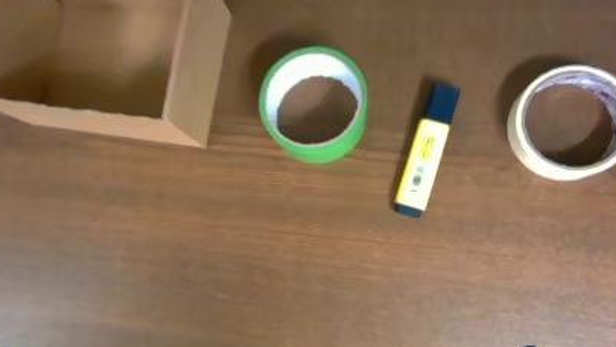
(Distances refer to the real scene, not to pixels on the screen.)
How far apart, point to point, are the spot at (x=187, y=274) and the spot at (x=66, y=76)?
24 cm
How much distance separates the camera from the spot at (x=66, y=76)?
50 cm
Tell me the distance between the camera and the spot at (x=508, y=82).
45 cm
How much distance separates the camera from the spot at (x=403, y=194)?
43 cm
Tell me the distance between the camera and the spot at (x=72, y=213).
47 cm
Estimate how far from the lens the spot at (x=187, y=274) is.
45 cm
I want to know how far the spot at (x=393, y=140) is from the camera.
45 cm
